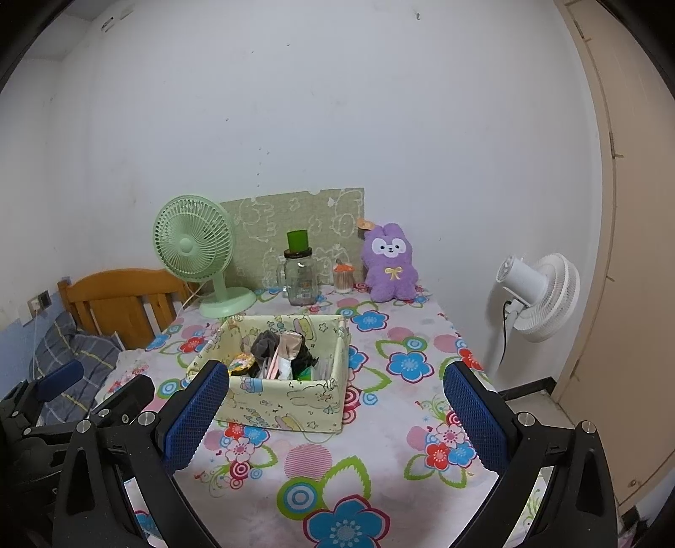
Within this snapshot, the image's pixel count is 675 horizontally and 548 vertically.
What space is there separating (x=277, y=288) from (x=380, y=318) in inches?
13.92

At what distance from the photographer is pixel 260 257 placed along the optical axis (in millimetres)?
769

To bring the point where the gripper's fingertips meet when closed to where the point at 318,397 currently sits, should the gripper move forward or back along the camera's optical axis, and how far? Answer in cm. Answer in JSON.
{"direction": "forward", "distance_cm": 14.0}

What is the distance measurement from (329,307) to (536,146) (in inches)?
35.73

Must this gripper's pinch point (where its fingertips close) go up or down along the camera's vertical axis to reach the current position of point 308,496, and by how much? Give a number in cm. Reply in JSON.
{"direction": "down", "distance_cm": 19.1}

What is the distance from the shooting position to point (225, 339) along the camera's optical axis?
38.4cm

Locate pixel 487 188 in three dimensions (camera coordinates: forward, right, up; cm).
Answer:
(67.5, 48.1, 31.9)

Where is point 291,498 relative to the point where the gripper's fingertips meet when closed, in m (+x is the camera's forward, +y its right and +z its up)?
(0.084, -0.049, -0.194)

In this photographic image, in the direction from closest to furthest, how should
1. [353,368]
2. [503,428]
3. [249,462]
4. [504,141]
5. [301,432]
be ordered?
[503,428]
[249,462]
[301,432]
[353,368]
[504,141]

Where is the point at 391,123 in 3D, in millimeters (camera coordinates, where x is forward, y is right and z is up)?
(615, 157, 467)

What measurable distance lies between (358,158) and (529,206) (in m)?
0.616

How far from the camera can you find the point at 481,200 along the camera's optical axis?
27.21 inches

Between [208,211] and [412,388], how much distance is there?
0.530 meters

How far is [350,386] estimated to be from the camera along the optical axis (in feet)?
1.257

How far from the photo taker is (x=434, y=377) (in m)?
0.380

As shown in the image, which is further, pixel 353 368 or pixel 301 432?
pixel 353 368

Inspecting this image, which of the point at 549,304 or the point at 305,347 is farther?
the point at 549,304

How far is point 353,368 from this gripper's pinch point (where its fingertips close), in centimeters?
31.3

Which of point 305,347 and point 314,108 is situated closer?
point 305,347

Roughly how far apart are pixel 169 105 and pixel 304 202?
0.597m

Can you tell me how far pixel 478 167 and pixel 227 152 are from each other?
0.759 meters

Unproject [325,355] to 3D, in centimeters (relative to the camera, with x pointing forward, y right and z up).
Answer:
(41.7, -1.6, -11.0)

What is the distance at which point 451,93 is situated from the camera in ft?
1.843

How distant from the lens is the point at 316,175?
2.226 feet

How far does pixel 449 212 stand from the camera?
0.711m

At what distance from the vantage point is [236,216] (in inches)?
28.37

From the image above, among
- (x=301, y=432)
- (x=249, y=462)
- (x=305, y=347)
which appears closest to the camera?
(x=249, y=462)
